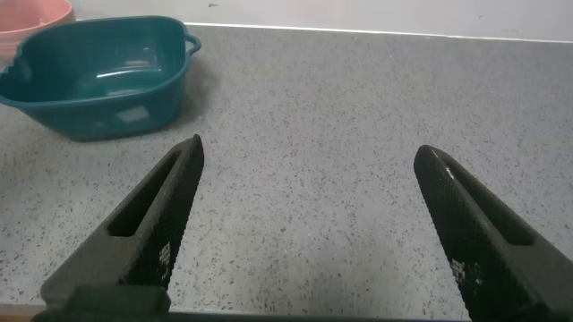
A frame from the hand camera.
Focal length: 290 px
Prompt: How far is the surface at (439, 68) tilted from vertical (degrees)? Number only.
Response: 90

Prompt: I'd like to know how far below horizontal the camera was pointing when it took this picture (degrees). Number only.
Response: 47

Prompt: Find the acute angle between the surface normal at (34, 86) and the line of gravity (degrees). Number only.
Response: 82

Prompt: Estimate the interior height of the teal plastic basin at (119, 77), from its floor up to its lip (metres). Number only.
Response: 0.08

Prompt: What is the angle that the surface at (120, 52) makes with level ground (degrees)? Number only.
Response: 72

